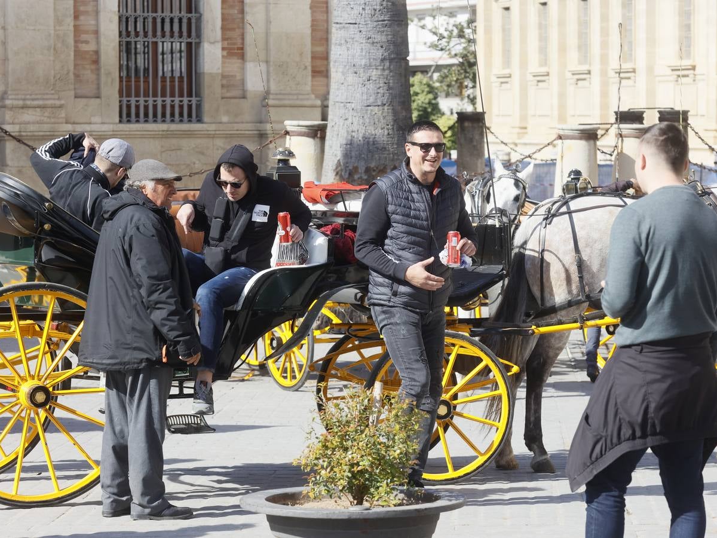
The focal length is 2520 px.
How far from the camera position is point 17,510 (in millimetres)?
13833

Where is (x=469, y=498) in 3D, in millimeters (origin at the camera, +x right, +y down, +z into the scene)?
(642, 1328, 14604)

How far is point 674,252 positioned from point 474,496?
16.9 feet

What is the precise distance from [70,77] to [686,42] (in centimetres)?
3954

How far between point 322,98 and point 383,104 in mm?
13354

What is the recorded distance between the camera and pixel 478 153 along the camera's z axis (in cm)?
3865

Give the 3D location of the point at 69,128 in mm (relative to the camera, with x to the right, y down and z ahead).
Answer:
(-4116, -2005, 35897)

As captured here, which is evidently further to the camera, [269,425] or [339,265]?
[269,425]

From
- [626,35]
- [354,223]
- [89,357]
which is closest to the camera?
[89,357]

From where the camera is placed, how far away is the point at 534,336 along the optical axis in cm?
1625

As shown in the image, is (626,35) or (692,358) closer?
(692,358)

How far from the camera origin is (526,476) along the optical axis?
1572cm

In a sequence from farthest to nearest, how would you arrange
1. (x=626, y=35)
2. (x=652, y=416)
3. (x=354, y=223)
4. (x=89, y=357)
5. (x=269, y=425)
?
(x=626, y=35), (x=269, y=425), (x=354, y=223), (x=89, y=357), (x=652, y=416)

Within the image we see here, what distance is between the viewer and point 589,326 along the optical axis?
15.7 meters

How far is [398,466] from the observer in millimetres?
10898

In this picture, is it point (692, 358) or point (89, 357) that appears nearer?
point (692, 358)

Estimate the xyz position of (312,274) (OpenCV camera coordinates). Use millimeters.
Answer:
(-272, 30, 14824)

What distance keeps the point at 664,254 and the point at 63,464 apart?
7.08 m

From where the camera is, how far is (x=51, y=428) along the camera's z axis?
1857 centimetres

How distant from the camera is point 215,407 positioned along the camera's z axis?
20449 millimetres

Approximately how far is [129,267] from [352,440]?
272 centimetres

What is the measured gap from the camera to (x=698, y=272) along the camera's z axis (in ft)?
32.3

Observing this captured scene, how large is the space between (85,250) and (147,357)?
4.53 ft
